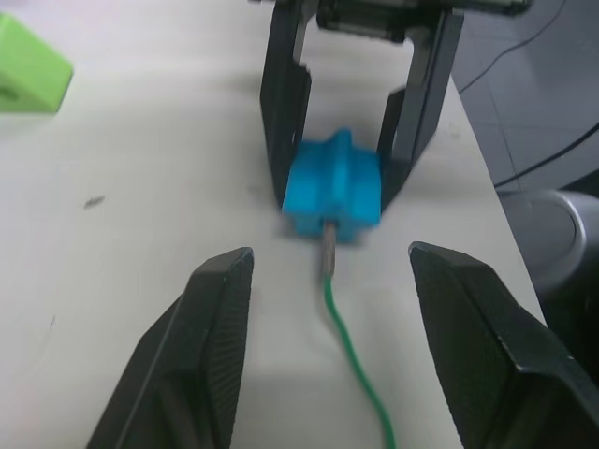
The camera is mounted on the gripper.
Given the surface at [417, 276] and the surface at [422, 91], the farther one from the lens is the surface at [422, 91].
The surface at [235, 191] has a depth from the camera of 149 mm.
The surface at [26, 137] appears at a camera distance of 158 mm.
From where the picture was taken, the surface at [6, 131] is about 159 mm away.
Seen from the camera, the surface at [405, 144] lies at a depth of 126 mm.
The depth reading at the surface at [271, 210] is 146 mm.
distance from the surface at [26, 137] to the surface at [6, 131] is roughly 11 mm
